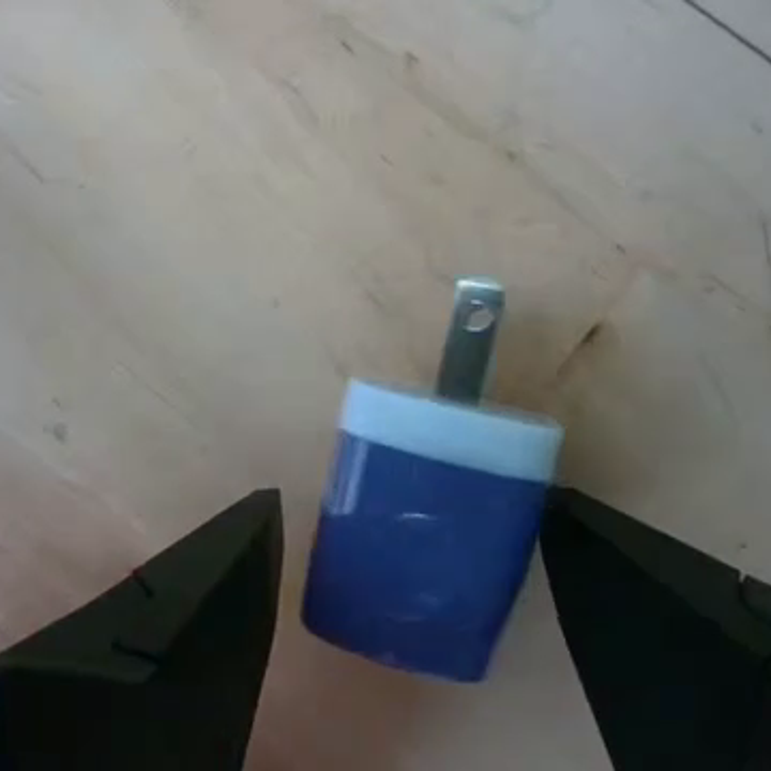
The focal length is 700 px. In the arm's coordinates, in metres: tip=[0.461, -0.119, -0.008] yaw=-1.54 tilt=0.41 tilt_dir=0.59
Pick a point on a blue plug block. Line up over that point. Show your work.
Blue plug block: at (427, 525)
Going straight down, the gripper lands at: (421, 512)
Gap right in the picture: about 0.004 m
Gap up in the picture: about 0.002 m
Picture right, in the arm's axes = (cos(yaw), sin(yaw)) = (cos(-1.54), sin(-1.54)) = (0.031, -1.000)
Picture up, in the arm's axes = (-sin(yaw), cos(yaw)) = (1.000, 0.031)
Move = gap right * picture right + gap up * picture up = 0.004 * (0.031, -1.000) + 0.002 * (1.000, 0.031) = (0.002, -0.004) m
Goal = tip + move = (0.461, -0.119) + (0.002, -0.004) = (0.463, -0.123) m
Distance to move = sqrt(0.002^2 + (-0.004)^2) = 0.004 m
Lined up already (within 0.02 m)? 0.004 < 0.02, so yes
